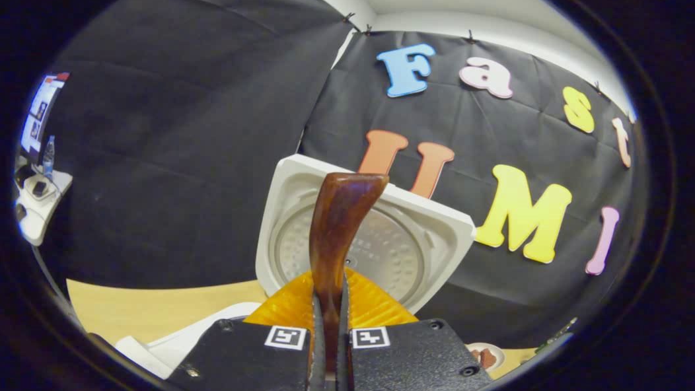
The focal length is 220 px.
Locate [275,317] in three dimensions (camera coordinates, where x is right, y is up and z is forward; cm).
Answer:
(-3.3, -6.7, 8.2)

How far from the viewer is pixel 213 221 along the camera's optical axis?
73.7 cm

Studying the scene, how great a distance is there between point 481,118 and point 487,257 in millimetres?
540

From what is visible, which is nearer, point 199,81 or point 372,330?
point 372,330

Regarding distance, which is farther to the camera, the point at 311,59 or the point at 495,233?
the point at 311,59

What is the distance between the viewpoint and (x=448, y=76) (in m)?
0.645

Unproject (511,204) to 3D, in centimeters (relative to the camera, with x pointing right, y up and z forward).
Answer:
(55.7, -4.2, 55.5)

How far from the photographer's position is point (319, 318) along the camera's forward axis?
0.086m

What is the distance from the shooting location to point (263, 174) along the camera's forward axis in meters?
0.772

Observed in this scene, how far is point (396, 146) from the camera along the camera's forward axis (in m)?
0.701

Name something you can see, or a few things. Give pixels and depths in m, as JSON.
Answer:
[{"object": "open lid", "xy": [396, 235], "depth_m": 0.192}, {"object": "wooden spoon", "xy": [337, 228], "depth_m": 0.096}]

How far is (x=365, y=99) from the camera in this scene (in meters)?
0.753

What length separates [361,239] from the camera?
20.0cm

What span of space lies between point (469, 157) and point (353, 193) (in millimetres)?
679

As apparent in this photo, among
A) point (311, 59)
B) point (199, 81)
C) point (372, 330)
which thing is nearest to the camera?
point (372, 330)

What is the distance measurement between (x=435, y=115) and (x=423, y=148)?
6.06 inches

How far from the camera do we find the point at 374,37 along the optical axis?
29.67 inches

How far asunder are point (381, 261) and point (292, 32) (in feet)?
3.546
